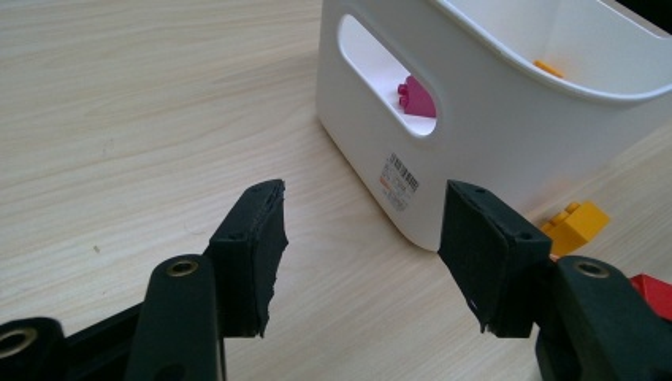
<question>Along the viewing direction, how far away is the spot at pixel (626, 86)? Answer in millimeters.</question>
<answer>The depth is 288 millimeters.</answer>
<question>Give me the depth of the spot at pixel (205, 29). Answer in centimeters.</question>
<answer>Roughly 33.7 centimeters from the viewpoint.</answer>
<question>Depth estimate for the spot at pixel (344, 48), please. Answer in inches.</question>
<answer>Roughly 8.0 inches from the viewpoint.</answer>
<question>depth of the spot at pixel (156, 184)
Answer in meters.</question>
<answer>0.235 meters.</answer>
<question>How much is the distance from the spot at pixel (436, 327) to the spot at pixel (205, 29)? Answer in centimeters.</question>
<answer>Estimated: 33.3 centimeters.</answer>
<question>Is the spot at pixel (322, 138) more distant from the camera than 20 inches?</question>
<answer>no</answer>
